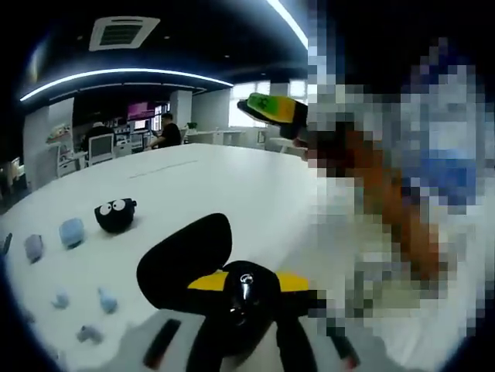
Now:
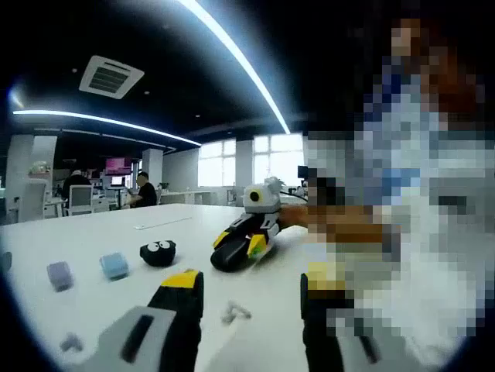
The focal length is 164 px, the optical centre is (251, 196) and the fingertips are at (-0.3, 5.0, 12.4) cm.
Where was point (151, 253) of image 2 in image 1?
[102, 217]
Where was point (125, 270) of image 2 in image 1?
[80, 237]
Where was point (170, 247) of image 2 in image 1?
[126, 207]
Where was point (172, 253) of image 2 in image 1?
[130, 214]
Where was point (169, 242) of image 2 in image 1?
[126, 200]
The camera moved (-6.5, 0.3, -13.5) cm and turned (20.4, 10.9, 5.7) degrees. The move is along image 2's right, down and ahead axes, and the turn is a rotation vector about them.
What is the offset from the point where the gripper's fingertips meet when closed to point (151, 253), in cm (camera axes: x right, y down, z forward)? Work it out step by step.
Same point in image 1: (102, 217)
Lens distortion: too large to triangulate
Depth by eye ≈ 23.2 cm
Right of the camera ≈ -17.4 cm
Down from the camera ≈ 9.8 cm
From the fingertips = (right, down, depth) - fingertips = (-17.4, 9.8, 23.2) - (-0.3, 5.0, 12.4) = (-17.1, 4.8, 10.8) cm
Would closing now pinch that exact spot? no
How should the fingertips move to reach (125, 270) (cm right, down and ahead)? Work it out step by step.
Same point in image 1: (80, 237)
Lens distortion: too large to triangulate
Depth by eye ≈ 18.7 cm
Right of the camera ≈ -20.5 cm
Down from the camera ≈ 11.9 cm
From the fingertips = (right, down, depth) - fingertips = (-20.5, 11.9, 18.7) - (-0.3, 5.0, 12.4) = (-20.2, 6.9, 6.3) cm
Would closing now pinch that exact spot? no
